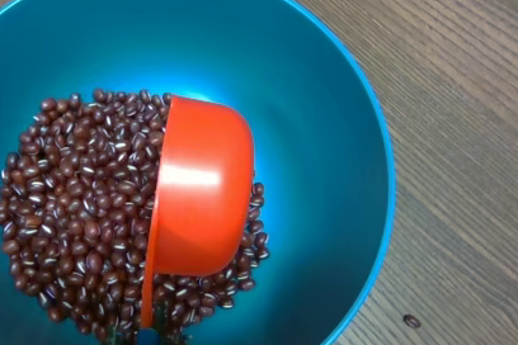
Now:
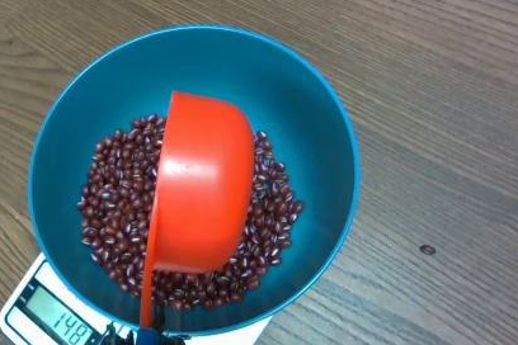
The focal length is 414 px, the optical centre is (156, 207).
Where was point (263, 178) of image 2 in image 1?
hidden
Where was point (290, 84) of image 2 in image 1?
[316, 81]
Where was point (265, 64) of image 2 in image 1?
[291, 45]
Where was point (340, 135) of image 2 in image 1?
[373, 167]
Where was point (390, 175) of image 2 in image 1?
hidden
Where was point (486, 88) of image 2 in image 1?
[513, 147]
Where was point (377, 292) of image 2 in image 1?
out of view
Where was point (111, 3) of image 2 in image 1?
out of view
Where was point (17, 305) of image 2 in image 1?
out of view
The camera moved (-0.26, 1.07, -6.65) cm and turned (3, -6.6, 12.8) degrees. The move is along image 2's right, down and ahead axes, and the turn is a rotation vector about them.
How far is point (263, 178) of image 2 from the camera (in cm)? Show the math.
In image 1: hidden, so can't triangulate
Depth ≈ 25.8 cm
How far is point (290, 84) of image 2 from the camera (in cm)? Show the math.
In image 1: (316, 81)
Lens distortion: small
Without the rotation = (316, 81) rotated by (-3, 6.6, -12.8) degrees = (339, 60)
Shift in x = 339 − 290 = 49 px
Pixels from centre = 339 − 156 = 183 px
Depth = (focal length × move right − pixels from centre × move ahead) ÷ shift = (414 × (-0.26) − 183 × (-6.65)) ÷ 49 = (-107.64 − (-1216.95)) ÷ 49 = 1109.31 ÷ 49 = 22.6 cm
